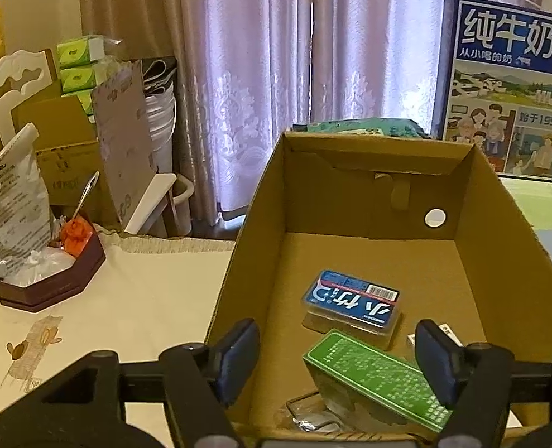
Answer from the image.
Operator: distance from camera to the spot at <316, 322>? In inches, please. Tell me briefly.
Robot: Roughly 14.6 inches.
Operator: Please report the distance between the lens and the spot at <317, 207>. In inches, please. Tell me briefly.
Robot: Around 18.8 inches.
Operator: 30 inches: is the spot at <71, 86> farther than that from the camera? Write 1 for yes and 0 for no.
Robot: 1
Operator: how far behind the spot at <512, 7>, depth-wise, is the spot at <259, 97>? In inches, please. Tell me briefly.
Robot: Estimated 46.4 inches.
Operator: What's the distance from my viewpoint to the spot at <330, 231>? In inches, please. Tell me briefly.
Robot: Around 19.5 inches.
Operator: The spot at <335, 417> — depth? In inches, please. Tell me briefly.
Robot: It's roughly 10.6 inches from the lens.
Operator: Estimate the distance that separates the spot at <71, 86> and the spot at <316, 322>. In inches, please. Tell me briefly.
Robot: Roughly 47.3 inches.
